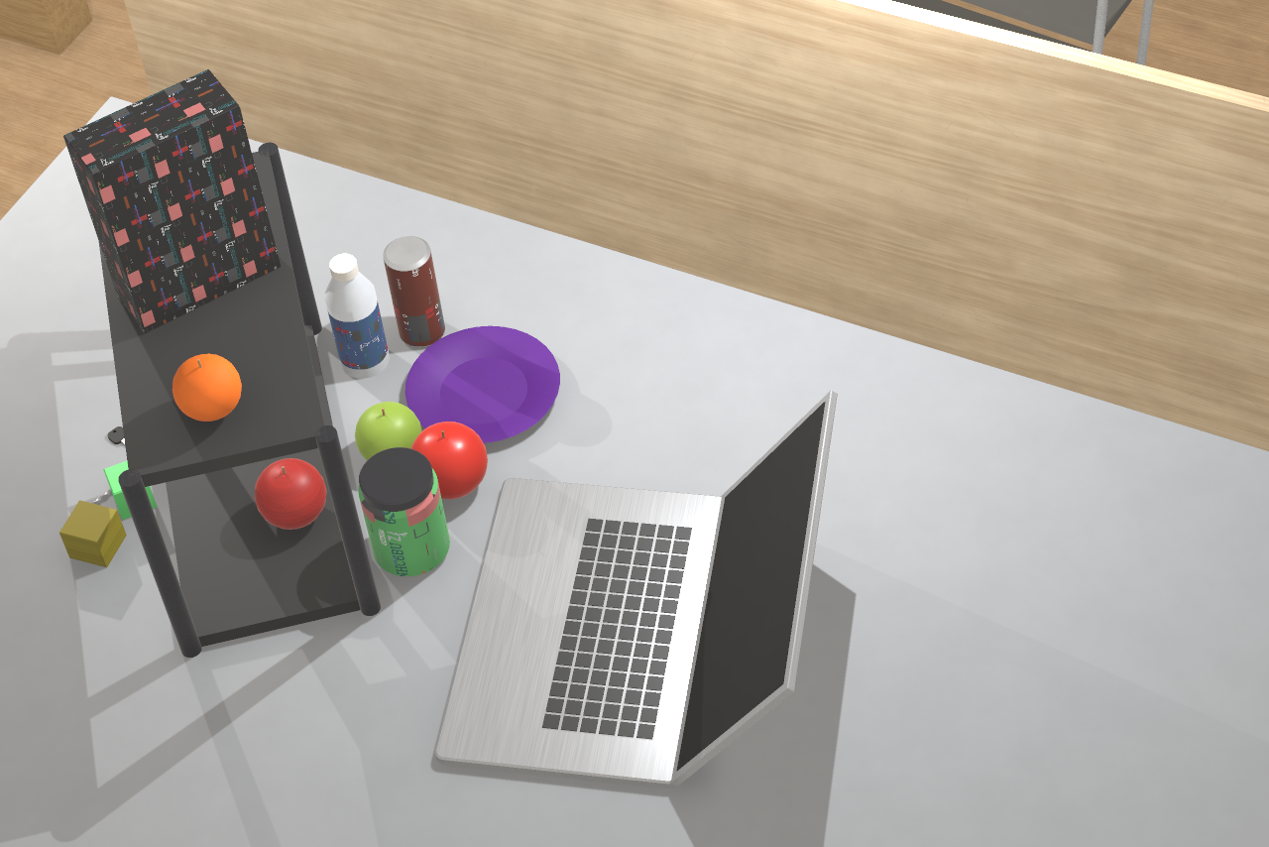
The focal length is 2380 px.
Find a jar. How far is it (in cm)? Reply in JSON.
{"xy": [403, 512], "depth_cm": 242.2}
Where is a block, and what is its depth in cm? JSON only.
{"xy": [92, 534], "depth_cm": 251.2}
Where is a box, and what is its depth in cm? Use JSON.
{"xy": [174, 199], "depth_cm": 227.7}
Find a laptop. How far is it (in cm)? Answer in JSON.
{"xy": [637, 620], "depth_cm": 243.5}
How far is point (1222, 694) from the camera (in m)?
2.346
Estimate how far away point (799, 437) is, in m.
2.394
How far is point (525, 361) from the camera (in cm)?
267.9
